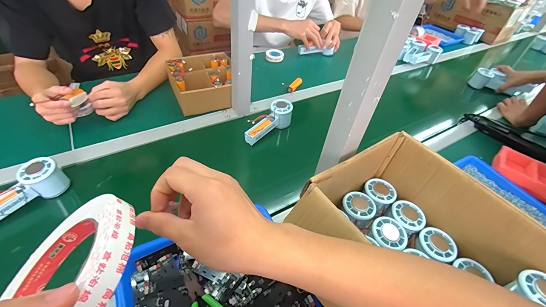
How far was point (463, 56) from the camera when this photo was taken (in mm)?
1385

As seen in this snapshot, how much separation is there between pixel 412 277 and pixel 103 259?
0.219 m

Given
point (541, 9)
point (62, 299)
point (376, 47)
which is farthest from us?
point (541, 9)

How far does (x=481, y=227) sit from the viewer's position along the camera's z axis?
388 millimetres

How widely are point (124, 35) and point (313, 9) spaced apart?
862mm

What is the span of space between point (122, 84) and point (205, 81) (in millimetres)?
208

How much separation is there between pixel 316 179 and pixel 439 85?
2.257m

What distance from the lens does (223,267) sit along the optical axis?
22.6cm

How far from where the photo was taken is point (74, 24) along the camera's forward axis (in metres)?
0.757

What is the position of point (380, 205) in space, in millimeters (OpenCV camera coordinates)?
(197, 95, 473)

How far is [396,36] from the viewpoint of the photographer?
28.0cm

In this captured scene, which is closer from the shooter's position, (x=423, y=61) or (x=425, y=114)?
(x=423, y=61)

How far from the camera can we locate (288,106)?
672 mm

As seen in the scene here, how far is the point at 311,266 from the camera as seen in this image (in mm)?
217

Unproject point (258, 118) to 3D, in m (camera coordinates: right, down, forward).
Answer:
(-0.038, -0.089, 0.660)

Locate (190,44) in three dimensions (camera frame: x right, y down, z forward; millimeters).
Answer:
(-469, -613, 1460)

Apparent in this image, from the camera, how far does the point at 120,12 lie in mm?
793

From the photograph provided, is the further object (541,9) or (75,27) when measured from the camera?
(541,9)

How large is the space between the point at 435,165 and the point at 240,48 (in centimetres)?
45.3

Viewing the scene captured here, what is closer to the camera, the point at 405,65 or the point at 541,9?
the point at 405,65

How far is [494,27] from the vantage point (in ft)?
4.451

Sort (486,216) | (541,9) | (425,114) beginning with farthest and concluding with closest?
1. (425,114)
2. (541,9)
3. (486,216)

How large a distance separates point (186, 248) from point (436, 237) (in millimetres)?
412
